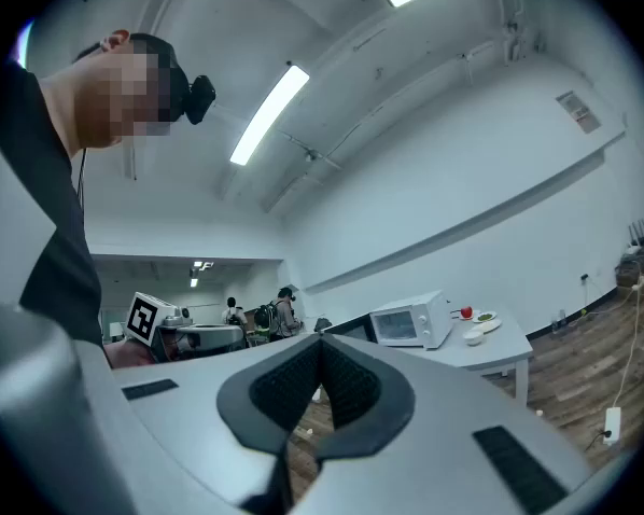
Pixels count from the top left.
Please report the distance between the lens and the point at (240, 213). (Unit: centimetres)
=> approx. 279.9 centimetres
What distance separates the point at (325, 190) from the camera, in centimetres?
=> approx. 269.2 centimetres
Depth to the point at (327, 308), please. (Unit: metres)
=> approx. 2.818 metres
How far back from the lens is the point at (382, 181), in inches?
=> approx. 78.1 inches
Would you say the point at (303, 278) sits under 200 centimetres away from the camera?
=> no
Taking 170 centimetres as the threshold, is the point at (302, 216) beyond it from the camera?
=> yes
